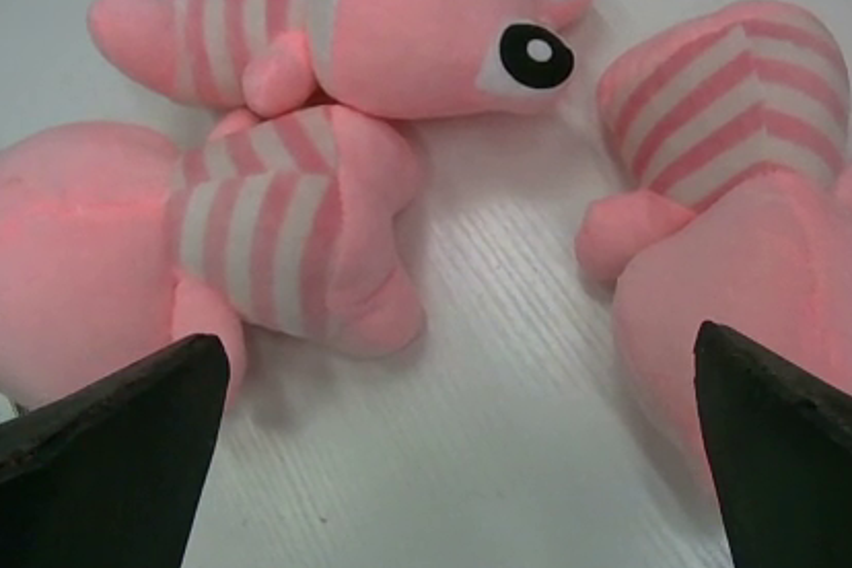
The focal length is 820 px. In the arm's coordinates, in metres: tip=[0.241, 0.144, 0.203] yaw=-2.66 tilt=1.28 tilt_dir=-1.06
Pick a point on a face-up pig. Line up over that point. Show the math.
Face-up pig: at (420, 5)
Where the gripper would land: (514, 473)
Offset right in the picture ≈ -0.025 m
Offset up in the picture ≈ 0.153 m
Picture right, in the arm's axes = (cos(yaw), sin(yaw)) = (cos(-2.66), sin(-2.66)) = (-0.886, -0.463)
Picture up, in the arm's axes = (-sin(yaw), cos(yaw)) = (0.463, -0.886)
Move = offset right · picture right + offset up · picture up = -0.025 · (-0.886, -0.463) + 0.153 · (0.463, -0.886) = (0.093, -0.124) m
Goal = tip + move = (0.241, 0.144) + (0.093, -0.124) = (0.334, 0.020) m
Length of the move = √(0.093² + (-0.124)²) = 0.155 m
Lined up to begin with (within 0.02 m)? 0.155 ≥ 0.02, so no
